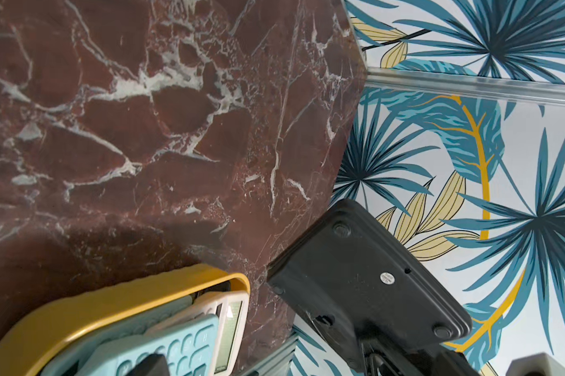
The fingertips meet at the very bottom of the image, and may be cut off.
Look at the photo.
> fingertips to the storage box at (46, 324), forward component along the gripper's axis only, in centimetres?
8.1cm
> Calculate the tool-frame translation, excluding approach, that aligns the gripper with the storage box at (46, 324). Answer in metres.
left 0.184m, down 0.074m
